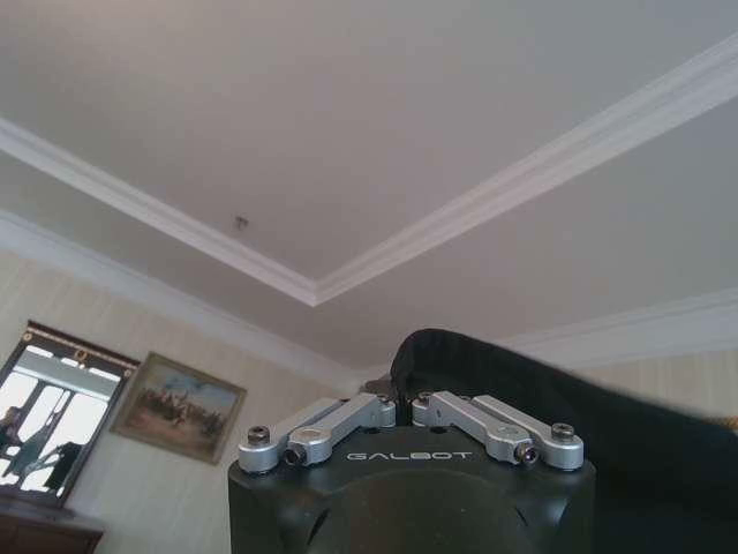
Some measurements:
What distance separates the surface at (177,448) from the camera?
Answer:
Somewhere near 322 cm.
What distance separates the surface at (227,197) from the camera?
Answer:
Somewhere near 239 cm.
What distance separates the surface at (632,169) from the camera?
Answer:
Somewhere near 148 cm.
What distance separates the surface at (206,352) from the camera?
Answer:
Somewhere near 351 cm.
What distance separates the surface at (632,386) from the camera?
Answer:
Somewhere near 206 cm.
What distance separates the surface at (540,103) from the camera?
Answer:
Somewhere near 149 cm.
